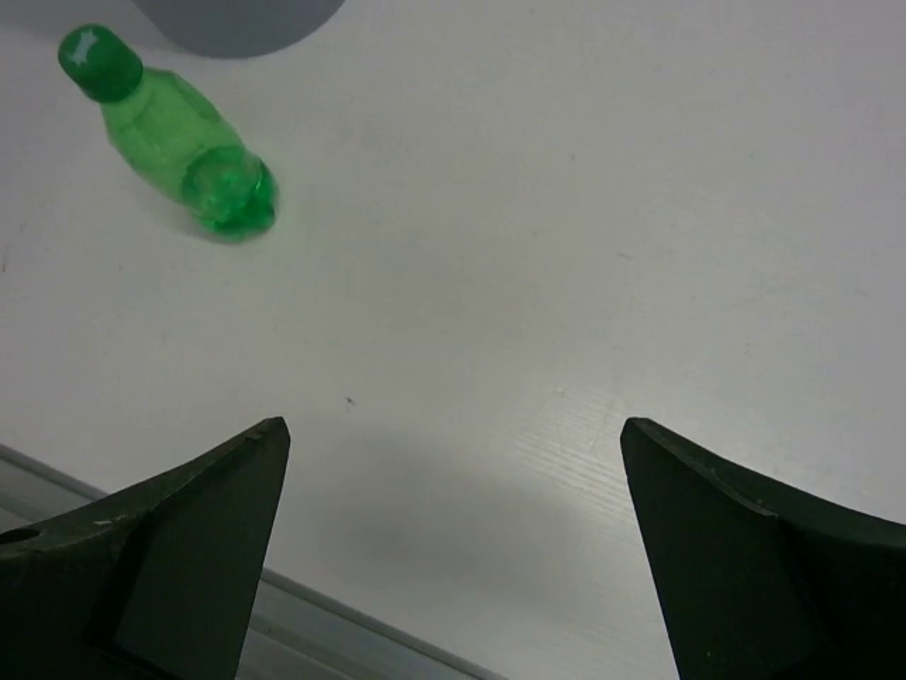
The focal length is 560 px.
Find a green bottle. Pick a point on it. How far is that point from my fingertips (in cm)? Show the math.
Where the fingertips would meet: pixel (452, 431), depth ~ 14.9 cm
Green bottle: pixel (164, 128), depth ~ 29.9 cm
Ahead = object depth - fingertip depth = 29.9 - 14.9 = 15.0 cm
Right of the fingertips ~ -15.8 cm
Down from the fingertips ~ -14.0 cm
Total distance = sqrt(ahead**2 + right**2 + down**2) = sqrt(15.0**2 + (-15.8)**2 + (-14.0)**2) = 25.9 cm
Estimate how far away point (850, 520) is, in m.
0.08
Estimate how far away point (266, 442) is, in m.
0.14
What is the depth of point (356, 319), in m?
0.38
